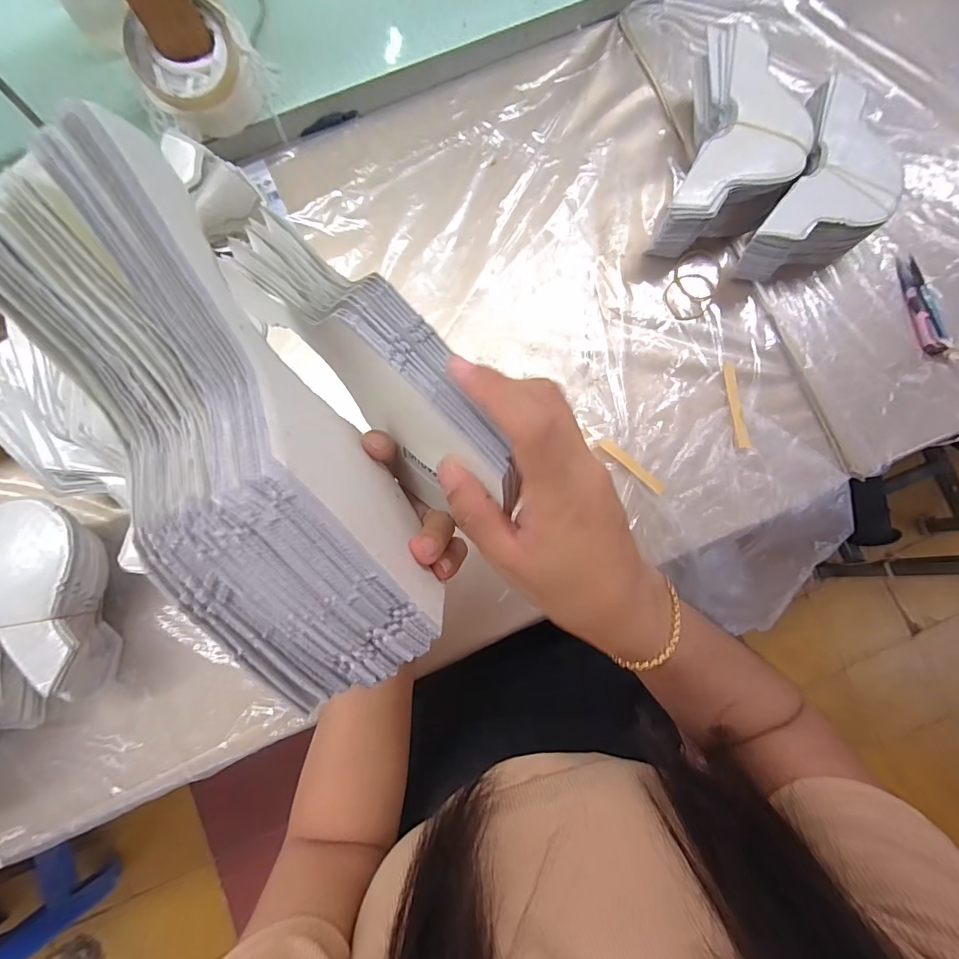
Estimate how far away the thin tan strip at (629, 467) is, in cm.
40.1
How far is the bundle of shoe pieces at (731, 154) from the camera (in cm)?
39.8
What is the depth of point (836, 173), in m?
0.37
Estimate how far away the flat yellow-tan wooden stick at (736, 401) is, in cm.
40.6
